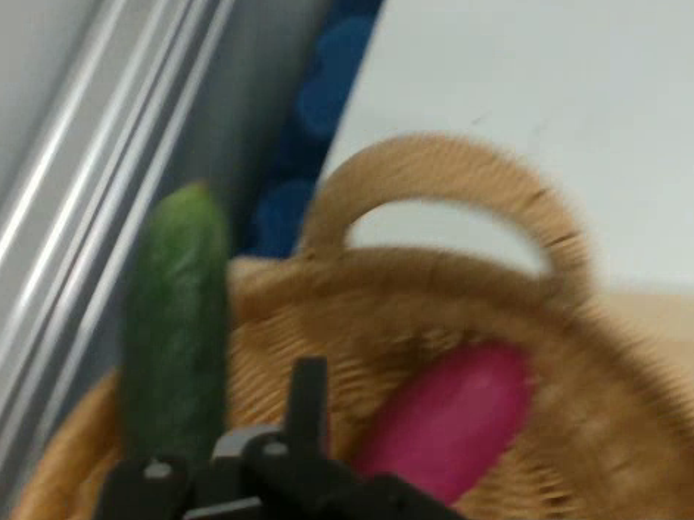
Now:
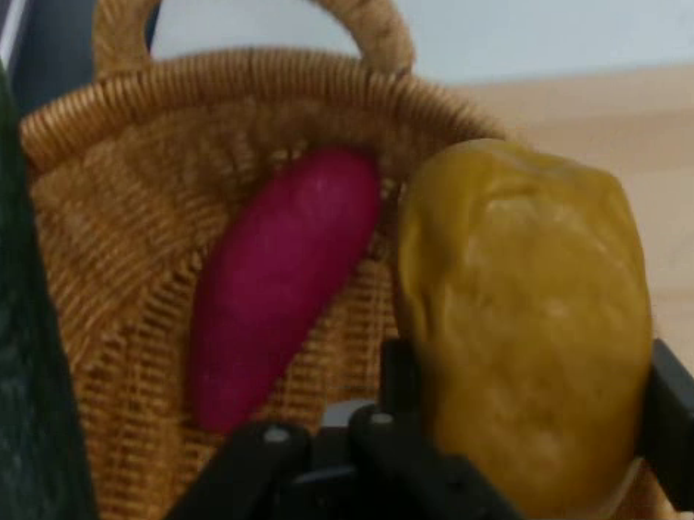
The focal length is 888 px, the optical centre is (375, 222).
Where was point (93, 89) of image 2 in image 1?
[297, 264]
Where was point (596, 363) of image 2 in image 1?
out of view
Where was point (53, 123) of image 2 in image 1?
[255, 288]
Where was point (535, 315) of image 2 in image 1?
out of view
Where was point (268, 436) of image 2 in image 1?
on the gripper
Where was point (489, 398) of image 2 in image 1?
out of view
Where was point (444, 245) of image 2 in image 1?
out of view
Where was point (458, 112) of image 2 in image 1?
[631, 345]
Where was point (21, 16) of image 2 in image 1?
[176, 130]
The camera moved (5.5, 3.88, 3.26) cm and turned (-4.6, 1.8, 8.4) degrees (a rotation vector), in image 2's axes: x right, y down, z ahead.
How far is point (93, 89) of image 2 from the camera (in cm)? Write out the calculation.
Same point in image 1: (297, 264)
Lens distortion: small
Corrected for the turn = (297, 264) rotated by (4.6, -1.8, -8.4) degrees = (271, 206)
Shift in x = 271 - 93 = 178 px
Pixels from centre = 271 - 375 = -104 px
Depth = (focal length * move right - pixels from centre * move ahead) / shift = (888 * 5.5 - (-104) * 3.26) / 178 = (4884 - (-339.04)) / 178 = 5223.04 / 178 = 29.3 cm
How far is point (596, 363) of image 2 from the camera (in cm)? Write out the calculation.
Same point in image 1: out of view, so can't triangulate
Estimated depth ~ 15.5 cm
